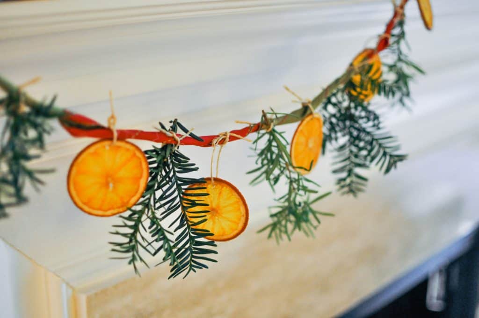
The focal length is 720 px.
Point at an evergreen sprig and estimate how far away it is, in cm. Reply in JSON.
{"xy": [172, 209], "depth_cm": 69.1}
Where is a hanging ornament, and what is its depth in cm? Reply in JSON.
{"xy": [107, 175], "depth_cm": 61.8}
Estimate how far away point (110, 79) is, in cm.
71.3
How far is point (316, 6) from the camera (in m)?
0.846
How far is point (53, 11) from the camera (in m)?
0.630
